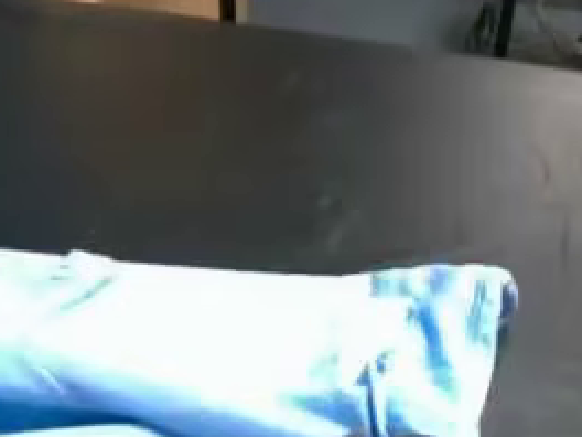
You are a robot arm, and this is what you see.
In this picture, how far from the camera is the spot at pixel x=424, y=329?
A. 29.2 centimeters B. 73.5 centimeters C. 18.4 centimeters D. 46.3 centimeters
A
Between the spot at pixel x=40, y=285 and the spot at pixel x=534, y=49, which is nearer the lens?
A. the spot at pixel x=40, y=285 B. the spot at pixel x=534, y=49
A
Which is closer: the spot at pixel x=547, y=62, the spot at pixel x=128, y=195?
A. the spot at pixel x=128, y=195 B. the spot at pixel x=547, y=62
A
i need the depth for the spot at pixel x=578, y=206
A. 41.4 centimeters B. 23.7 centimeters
A
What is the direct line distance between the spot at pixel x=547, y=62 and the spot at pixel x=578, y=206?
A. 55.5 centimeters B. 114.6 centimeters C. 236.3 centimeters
C
